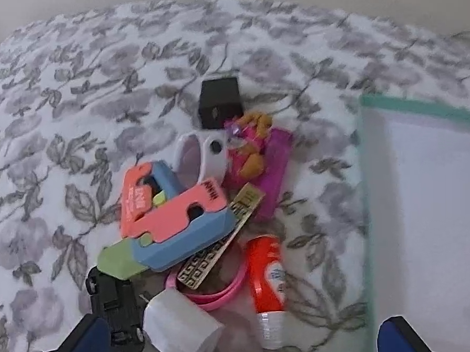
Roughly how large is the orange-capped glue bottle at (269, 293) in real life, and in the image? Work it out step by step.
Physical span ≈ 7.5 cm
Edges: (260, 236), (278, 347)
Apparent span = sqrt((278 - 260)^2 + (347 - 236)^2) = 112 px
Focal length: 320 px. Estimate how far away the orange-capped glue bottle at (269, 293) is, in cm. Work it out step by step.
Distance = focal length * physical span / apparent span = 320 * 7.5 / 112 = 21.4 cm
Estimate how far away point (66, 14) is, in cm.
54.0
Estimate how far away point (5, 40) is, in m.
0.559
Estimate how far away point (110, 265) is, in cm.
20.8
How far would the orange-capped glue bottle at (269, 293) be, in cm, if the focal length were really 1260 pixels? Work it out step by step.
Distance = focal length * physical span / apparent span = 1260 * 7.5 / 112 = 84.4 cm
